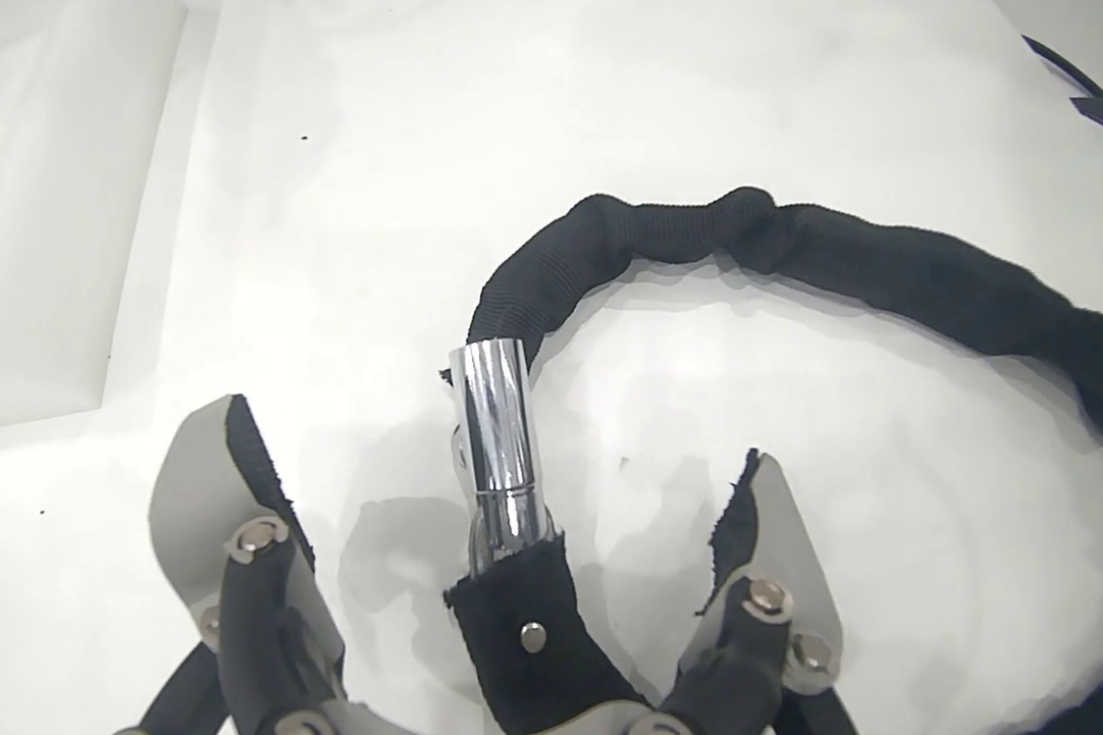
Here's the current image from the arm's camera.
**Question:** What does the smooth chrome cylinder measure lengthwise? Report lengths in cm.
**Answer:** 4.9

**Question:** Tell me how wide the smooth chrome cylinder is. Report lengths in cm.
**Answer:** 1.8

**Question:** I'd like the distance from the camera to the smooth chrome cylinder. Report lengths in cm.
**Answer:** 11.4

